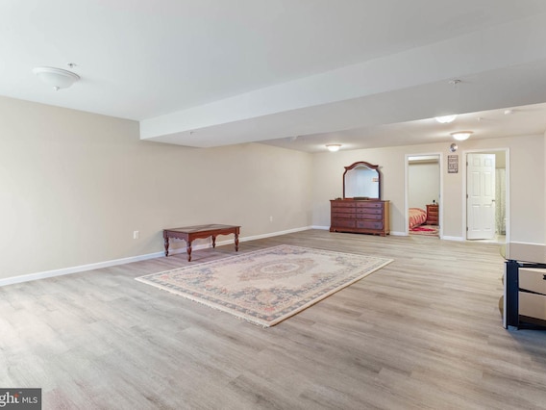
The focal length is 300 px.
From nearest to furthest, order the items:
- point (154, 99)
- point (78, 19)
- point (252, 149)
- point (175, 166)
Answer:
1. point (78, 19)
2. point (154, 99)
3. point (175, 166)
4. point (252, 149)

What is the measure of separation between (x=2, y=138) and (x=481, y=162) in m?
8.54

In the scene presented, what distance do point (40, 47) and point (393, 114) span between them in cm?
348

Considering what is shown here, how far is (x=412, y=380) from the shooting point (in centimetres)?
177

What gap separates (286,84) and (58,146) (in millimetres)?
3296

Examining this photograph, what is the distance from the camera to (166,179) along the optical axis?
18.1 feet

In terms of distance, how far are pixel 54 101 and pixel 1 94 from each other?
51cm

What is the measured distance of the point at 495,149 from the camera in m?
6.26

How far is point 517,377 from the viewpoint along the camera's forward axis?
176 cm

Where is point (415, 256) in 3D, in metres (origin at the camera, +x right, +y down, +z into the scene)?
(2.46, 0.89, 5.10)

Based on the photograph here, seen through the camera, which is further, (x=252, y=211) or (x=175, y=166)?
(x=252, y=211)

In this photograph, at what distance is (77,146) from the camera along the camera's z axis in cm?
443

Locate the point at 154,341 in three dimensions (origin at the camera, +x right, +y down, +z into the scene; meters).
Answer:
(-0.91, 1.05, 2.34)

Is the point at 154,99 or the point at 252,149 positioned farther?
the point at 252,149

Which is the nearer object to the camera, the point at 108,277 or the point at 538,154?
the point at 108,277

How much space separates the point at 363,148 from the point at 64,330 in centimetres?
736

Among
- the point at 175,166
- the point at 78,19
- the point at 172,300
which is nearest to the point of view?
the point at 78,19

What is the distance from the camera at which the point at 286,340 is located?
7.56ft

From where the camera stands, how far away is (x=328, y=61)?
2.79 metres

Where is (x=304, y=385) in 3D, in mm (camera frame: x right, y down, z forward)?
(185, 1057, 1760)

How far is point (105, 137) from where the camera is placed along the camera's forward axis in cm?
471

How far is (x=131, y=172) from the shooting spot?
5.02 meters

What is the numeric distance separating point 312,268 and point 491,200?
519 cm
